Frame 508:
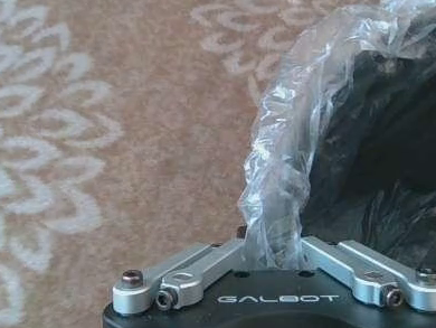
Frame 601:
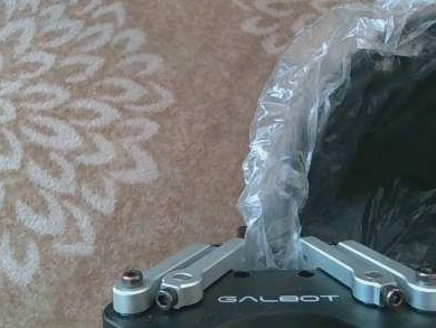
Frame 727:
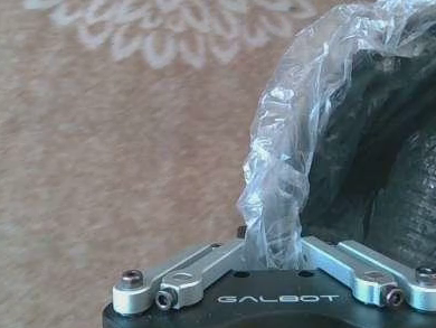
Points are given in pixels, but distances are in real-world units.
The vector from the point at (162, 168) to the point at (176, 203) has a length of 4.4 centimetres.
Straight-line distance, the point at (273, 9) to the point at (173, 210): 32.8 centimetres.
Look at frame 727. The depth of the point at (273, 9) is 61.5 centimetres.
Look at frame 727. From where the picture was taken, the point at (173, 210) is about 48.0 centimetres away.
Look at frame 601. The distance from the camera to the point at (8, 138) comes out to 49.3 centimetres.
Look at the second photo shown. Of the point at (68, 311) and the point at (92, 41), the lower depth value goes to the point at (68, 311).
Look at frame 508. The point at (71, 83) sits 50.7 centimetres from the camera.
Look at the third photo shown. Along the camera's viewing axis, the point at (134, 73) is 54.3 centimetres out.
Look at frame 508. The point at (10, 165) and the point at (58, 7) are 22.2 centimetres apart.
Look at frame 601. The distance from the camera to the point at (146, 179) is 49.4 centimetres.
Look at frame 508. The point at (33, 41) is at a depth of 52.5 centimetres.
